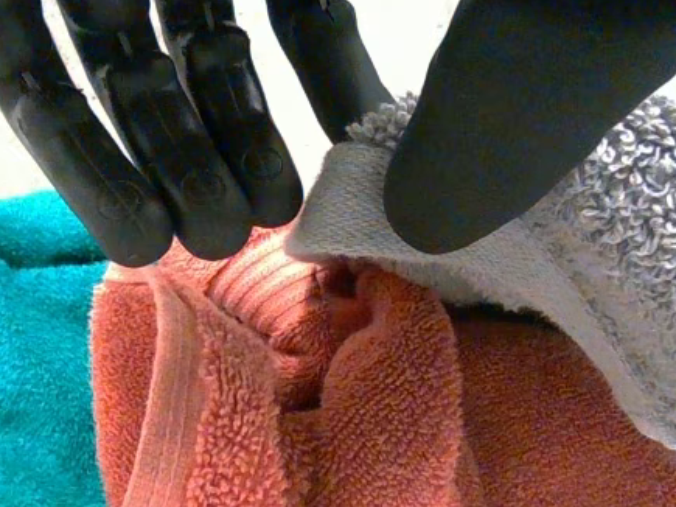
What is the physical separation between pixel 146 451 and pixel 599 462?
0.507 feet

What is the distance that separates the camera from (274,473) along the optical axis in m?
0.113

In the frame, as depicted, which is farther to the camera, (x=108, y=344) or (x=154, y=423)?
(x=108, y=344)

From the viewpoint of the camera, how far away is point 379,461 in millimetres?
139

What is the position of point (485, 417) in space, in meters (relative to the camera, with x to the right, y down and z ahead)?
(0.046, 0.051, 0.194)

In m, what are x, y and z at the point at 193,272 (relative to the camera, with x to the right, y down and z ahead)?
(-0.054, 0.007, 0.225)

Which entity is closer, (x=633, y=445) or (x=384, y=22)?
(x=633, y=445)

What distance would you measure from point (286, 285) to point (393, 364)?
68mm

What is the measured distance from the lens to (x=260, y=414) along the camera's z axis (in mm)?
116

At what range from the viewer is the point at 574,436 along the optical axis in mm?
200

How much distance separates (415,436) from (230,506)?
0.186 feet

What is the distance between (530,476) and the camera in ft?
0.620

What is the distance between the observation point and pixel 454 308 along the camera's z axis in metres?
0.198

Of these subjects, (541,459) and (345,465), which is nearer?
(345,465)

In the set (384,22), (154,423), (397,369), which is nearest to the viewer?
(154,423)

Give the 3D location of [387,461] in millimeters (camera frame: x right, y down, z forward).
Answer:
(11, 48, 140)

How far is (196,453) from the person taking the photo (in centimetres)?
10.3

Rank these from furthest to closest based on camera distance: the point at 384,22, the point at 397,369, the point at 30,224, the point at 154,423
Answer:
1. the point at 384,22
2. the point at 30,224
3. the point at 397,369
4. the point at 154,423

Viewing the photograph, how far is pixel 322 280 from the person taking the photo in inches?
8.64

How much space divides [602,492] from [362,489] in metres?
0.102

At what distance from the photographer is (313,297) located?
21.4 centimetres

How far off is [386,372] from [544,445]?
0.070m

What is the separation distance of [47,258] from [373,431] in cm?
20.4
